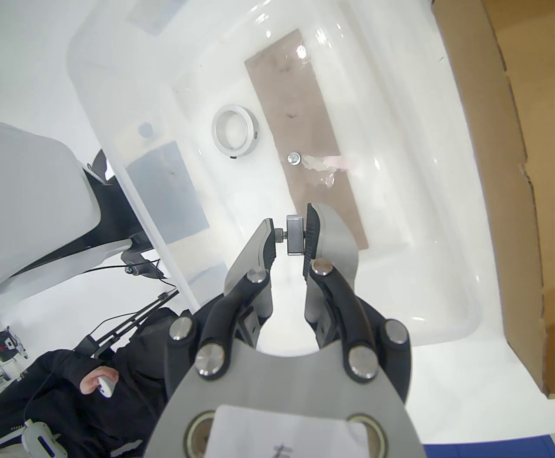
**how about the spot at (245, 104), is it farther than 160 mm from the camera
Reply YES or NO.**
YES.

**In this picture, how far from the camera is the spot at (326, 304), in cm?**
I'd say 7.7 cm.

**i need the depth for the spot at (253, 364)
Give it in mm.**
It's about 56 mm away.

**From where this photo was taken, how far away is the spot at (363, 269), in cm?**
Depth: 21.6 cm.

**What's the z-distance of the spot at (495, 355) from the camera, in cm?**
Its depth is about 20.6 cm.

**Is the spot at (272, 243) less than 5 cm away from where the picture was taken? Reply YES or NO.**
NO.

